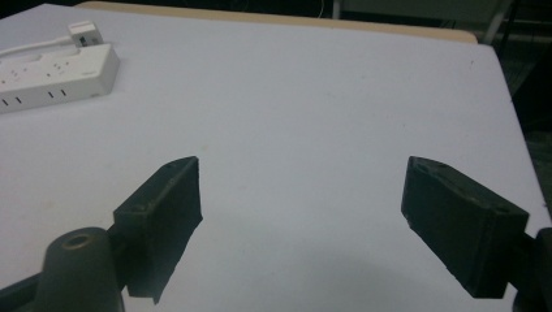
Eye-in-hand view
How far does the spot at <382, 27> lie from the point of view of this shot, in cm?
41.5 cm
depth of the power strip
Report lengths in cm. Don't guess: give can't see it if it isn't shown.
30.8 cm
